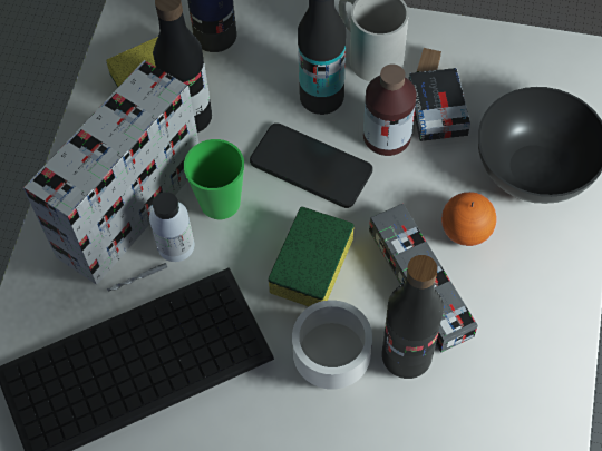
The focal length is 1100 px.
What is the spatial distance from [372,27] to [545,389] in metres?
0.544

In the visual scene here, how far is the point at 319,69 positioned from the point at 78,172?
339 millimetres

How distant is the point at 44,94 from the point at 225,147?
1410 mm

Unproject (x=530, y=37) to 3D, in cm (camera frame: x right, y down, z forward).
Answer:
(31.7, -26.1, 152.5)

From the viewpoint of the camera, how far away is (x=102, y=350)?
1298 mm

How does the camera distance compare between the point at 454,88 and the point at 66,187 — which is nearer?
the point at 66,187

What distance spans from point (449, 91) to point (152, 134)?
413mm

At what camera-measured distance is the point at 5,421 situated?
1272 millimetres

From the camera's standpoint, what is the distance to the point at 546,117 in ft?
4.693

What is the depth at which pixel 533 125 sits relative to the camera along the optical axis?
143.6 centimetres

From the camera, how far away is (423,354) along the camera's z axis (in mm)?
1229

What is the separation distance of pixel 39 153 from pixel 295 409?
4.826 feet

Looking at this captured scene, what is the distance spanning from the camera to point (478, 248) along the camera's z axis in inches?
53.87

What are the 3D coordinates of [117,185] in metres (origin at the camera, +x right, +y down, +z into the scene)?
(-0.210, -0.046, 1.263)

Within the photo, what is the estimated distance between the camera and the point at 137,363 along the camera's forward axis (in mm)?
1285

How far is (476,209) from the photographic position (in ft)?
4.346

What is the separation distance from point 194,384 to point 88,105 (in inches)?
17.13

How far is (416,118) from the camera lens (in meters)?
1.451

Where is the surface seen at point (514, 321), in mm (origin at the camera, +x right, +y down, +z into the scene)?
(257, 115, 1321)
